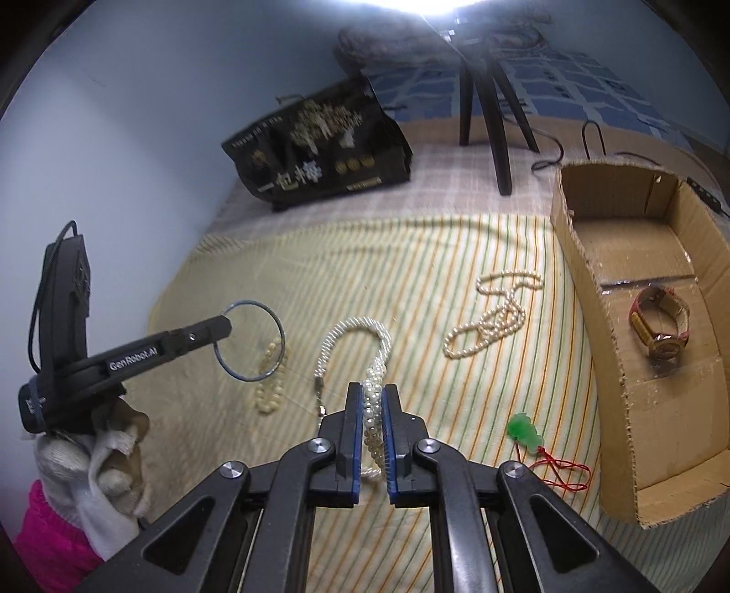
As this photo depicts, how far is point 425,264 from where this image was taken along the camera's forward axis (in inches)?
9.80

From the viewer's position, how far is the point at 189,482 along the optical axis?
23.6cm

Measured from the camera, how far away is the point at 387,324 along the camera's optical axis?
0.777 feet

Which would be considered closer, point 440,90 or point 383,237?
point 383,237

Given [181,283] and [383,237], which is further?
[181,283]

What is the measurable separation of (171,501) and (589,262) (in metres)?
0.48

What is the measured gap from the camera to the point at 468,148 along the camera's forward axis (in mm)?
319

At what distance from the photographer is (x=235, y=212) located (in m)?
0.48

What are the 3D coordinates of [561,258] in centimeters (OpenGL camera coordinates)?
(16.9, 5.1, -19.8)

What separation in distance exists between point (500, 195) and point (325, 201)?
0.759 feet

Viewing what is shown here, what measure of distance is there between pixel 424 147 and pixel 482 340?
1.007ft

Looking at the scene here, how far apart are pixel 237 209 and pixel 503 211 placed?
0.47 metres

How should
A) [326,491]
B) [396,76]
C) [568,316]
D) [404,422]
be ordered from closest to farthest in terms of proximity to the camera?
[326,491] → [404,422] → [568,316] → [396,76]

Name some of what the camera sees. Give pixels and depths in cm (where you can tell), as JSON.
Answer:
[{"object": "pearl rope necklace", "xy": [372, 394]}, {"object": "black bag", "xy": [320, 151], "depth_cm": 30.8}, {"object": "bangle", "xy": [251, 340]}]

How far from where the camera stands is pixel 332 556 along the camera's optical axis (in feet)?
0.52

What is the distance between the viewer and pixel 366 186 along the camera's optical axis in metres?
0.34

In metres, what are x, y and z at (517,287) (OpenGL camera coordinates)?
(0.122, 0.024, -0.205)

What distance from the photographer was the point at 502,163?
0.812 ft
